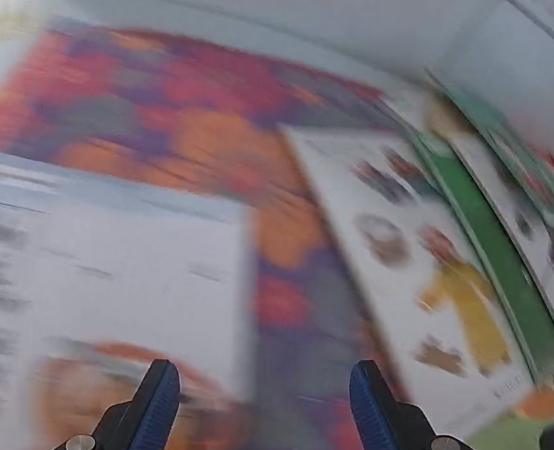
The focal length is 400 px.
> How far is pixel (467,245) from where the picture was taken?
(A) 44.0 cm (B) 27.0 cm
B
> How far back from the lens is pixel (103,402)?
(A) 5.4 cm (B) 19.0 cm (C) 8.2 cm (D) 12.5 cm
D
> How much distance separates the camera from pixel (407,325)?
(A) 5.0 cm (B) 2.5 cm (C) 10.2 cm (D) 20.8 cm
D
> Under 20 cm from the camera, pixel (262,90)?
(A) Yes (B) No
B
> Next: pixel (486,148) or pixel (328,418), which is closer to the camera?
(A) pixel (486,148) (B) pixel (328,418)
B
